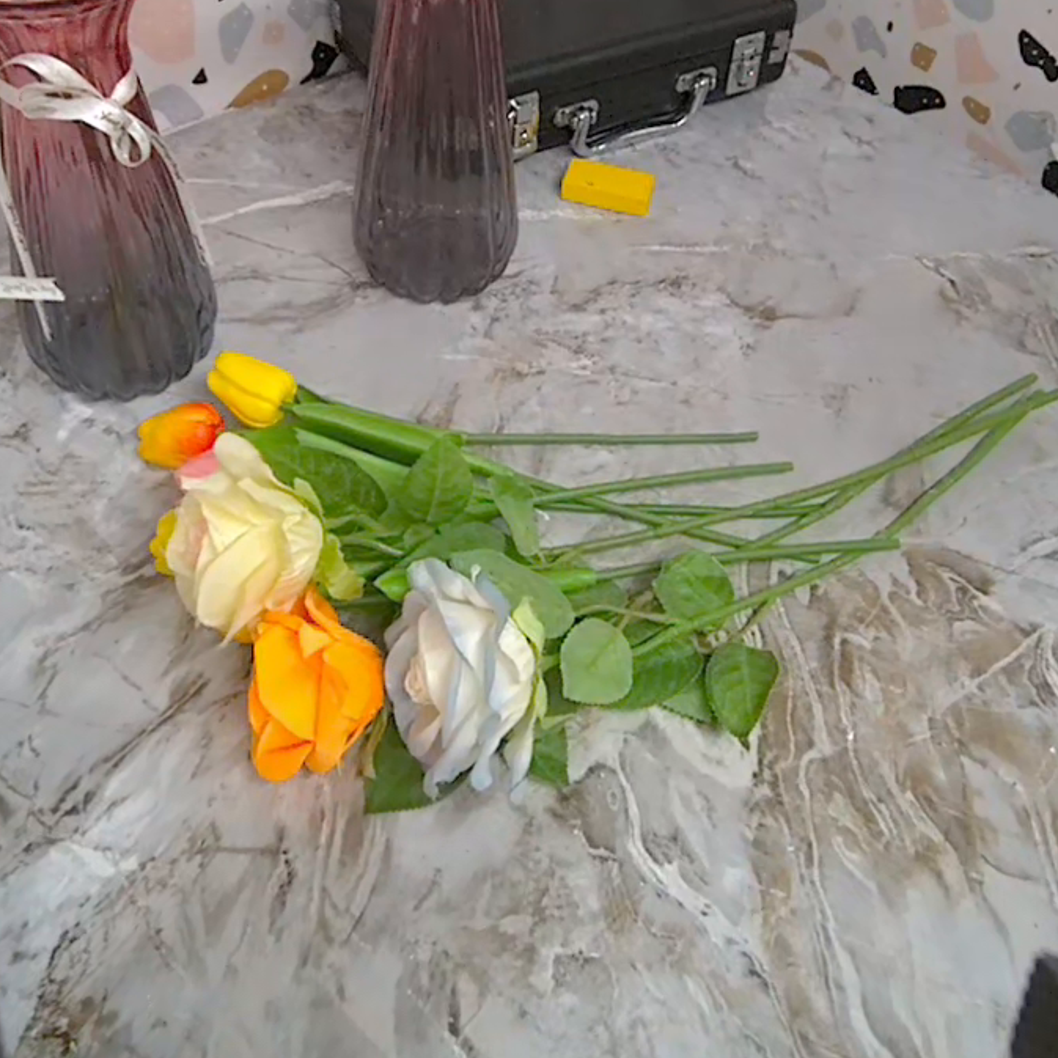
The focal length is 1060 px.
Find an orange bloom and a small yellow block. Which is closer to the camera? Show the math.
Orange bloom: pixel (315, 695), depth ≈ 42.1 cm
Small yellow block: pixel (598, 184), depth ≈ 70.4 cm
Depths: 42.1 < 70.4
Closer to the camera: orange bloom
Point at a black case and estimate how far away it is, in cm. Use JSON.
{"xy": [640, 27], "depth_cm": 74.3}
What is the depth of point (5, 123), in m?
0.464
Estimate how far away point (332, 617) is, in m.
0.451
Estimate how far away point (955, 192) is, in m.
0.762
